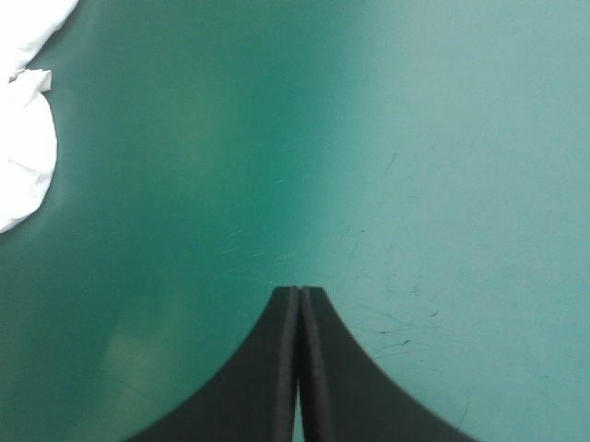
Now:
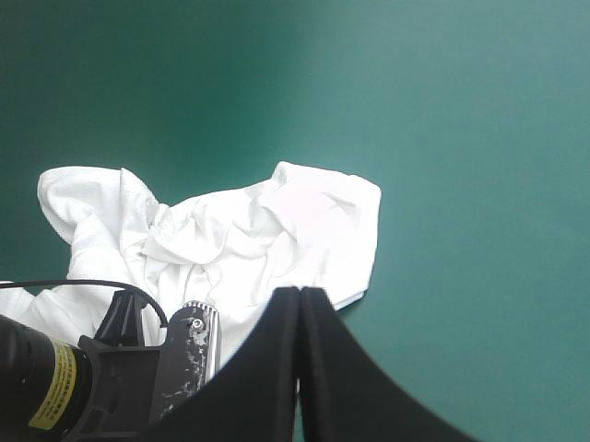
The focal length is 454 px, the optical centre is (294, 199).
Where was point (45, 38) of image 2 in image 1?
out of view
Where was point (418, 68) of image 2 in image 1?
out of view
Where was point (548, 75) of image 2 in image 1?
out of view
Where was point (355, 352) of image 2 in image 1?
on the gripper
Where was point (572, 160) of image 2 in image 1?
out of view
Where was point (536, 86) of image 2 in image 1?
out of view
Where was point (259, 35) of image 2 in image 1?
out of view
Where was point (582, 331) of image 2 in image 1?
out of view
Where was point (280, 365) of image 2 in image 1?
on the gripper
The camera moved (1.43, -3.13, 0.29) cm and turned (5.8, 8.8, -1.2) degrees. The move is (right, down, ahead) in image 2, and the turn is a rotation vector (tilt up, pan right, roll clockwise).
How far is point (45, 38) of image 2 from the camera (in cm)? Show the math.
Match in image 1: out of view, so can't triangulate
Depth ≈ 60.8 cm
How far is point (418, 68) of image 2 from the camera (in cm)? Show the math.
Match in image 1: out of view, so can't triangulate
Depth ≈ 54.7 cm
